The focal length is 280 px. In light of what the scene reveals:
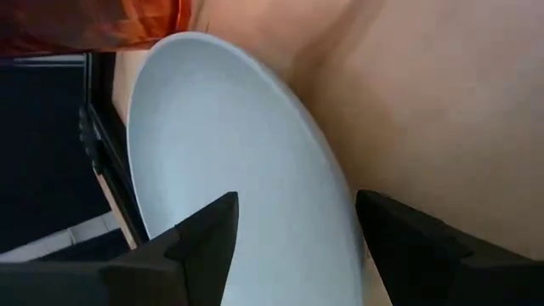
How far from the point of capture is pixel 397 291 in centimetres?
7.9

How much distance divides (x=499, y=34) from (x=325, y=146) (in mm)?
56

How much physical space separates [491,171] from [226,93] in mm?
119

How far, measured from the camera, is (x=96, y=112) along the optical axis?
0.946 feet

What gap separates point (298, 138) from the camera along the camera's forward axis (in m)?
0.123

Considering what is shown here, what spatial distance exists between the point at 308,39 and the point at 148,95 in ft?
0.381

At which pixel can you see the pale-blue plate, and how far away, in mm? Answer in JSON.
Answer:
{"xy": [230, 161], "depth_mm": 167}

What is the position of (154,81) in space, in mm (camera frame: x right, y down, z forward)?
(-74, -46, 169)

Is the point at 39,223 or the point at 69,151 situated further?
the point at 69,151

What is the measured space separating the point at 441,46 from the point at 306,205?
8.3cm

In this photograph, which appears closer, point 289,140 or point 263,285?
point 289,140

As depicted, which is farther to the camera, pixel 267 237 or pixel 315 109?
pixel 267 237

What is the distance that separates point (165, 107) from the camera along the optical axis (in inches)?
7.26

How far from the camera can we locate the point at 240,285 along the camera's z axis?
0.637 ft

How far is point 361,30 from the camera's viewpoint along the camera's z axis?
9.8cm

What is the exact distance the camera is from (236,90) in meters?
0.141

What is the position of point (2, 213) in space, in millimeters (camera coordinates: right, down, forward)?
(-897, 190, 899)

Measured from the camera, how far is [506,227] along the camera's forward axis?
0.083 m
